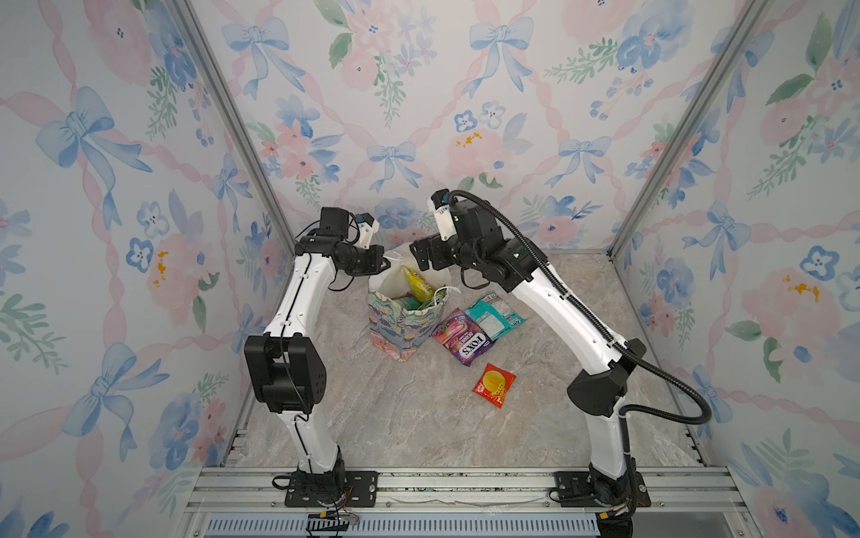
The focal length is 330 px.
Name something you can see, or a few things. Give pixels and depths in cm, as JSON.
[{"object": "pink berry candy bag", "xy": [459, 334], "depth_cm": 98.3}, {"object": "red candy bag", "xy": [494, 384], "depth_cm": 90.0}, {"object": "teal mint candy bag", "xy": [495, 321], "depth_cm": 101.1}]
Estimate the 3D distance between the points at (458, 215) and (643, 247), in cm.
87.6
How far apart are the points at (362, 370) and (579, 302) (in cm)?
63.9
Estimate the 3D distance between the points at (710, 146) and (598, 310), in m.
0.518
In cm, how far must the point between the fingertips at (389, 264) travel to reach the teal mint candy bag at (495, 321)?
36.9
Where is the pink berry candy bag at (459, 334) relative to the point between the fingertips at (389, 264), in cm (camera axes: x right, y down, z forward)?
19.2, 19.8, 10.6
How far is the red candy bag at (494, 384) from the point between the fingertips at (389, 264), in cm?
42.8
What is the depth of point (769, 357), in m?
0.680
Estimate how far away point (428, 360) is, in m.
0.961
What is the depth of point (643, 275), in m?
1.104
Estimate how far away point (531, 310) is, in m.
1.070
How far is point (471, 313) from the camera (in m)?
1.042
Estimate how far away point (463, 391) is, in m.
0.899
